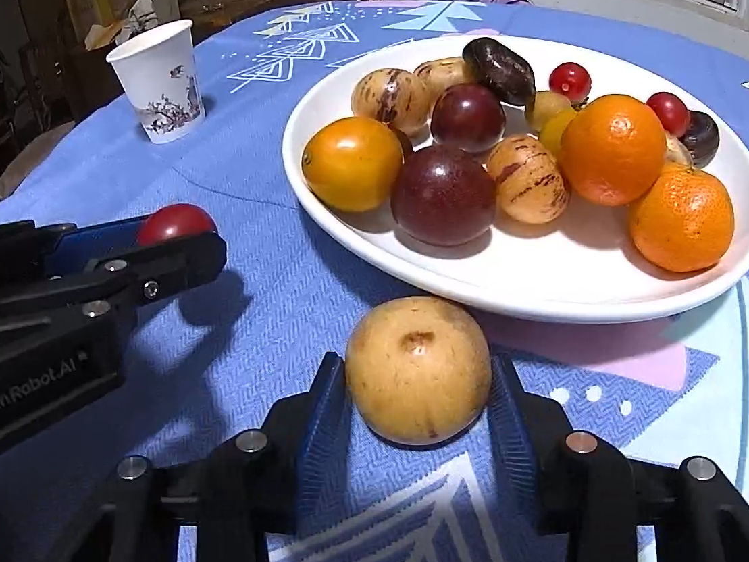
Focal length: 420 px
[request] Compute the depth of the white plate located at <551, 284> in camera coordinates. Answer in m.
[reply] About 0.158 metres from the camera.
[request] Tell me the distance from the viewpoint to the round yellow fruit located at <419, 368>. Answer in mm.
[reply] Approximately 108 millimetres.
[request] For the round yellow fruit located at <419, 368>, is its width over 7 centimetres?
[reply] nope
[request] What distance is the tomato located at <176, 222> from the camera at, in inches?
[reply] Roughly 5.1 inches from the viewpoint.
